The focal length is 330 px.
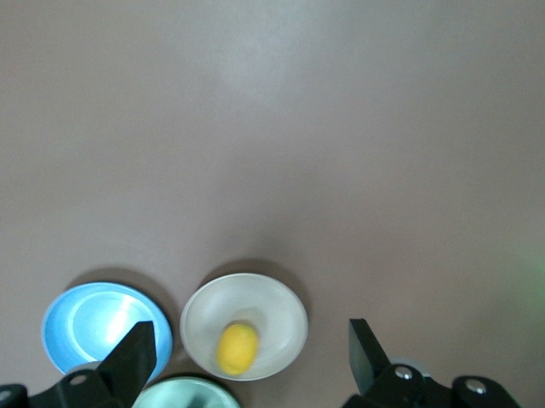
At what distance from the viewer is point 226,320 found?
52.3 centimetres

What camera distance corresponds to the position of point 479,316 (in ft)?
1.79

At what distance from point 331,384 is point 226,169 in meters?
0.42

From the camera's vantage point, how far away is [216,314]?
523 mm

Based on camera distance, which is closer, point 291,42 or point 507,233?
point 291,42

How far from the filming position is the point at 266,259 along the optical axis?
1.670 ft

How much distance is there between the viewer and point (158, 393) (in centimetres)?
52.0

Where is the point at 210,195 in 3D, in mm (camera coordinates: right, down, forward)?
(-92, -14, 476)

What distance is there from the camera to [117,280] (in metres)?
0.51

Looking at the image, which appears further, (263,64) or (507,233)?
(507,233)

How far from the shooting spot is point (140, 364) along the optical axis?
0.13 meters

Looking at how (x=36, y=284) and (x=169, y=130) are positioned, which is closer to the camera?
(x=169, y=130)

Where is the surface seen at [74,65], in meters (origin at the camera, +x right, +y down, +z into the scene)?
(-0.258, -0.181, 0.421)

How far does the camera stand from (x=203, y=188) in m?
0.47

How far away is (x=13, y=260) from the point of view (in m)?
0.49

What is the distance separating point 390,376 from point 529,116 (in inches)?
20.26

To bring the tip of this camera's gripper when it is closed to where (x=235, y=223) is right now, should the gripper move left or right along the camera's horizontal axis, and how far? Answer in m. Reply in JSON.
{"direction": "left", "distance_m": 0.048}

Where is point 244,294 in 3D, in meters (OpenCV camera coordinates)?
(-0.047, 0.141, 0.519)

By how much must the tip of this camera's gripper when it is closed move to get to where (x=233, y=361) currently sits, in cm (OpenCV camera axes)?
(-4.8, 16.5, 30.7)

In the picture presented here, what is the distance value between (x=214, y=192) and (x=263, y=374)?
30.4cm

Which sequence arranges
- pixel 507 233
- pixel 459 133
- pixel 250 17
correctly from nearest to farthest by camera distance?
pixel 250 17, pixel 459 133, pixel 507 233

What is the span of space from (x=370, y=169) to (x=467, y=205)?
165 millimetres

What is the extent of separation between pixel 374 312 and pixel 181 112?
0.43 meters

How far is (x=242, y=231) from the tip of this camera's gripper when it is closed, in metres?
0.33

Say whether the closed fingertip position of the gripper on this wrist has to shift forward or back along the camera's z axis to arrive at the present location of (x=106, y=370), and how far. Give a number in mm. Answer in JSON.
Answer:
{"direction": "back", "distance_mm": 51}

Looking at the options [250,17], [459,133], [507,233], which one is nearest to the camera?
[250,17]

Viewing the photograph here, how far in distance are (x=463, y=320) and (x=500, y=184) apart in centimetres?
23.3
